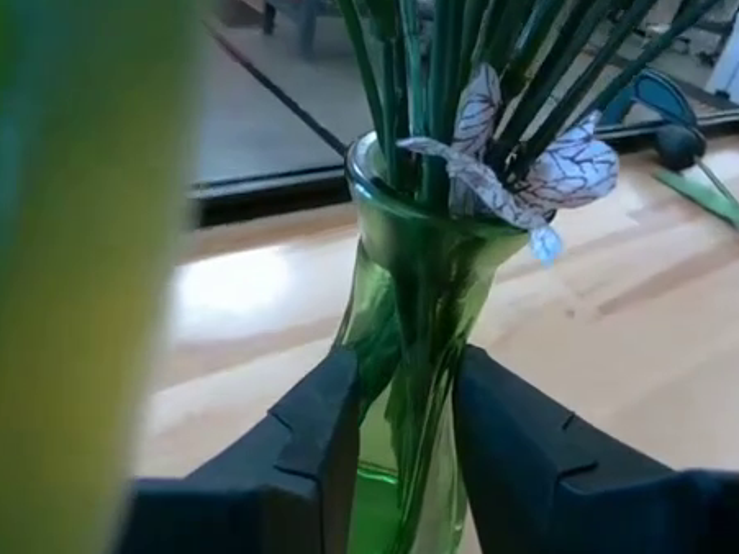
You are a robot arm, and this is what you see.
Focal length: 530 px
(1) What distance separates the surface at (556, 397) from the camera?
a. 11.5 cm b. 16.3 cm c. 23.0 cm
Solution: c. 23.0 cm
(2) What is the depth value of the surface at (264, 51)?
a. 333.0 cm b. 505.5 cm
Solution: a. 333.0 cm
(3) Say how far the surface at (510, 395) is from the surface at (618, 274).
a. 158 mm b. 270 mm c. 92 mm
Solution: b. 270 mm
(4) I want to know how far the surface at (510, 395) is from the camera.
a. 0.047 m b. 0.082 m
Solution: b. 0.082 m
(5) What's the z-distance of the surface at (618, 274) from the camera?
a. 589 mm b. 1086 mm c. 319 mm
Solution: c. 319 mm
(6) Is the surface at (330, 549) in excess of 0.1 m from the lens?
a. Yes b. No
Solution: b. No
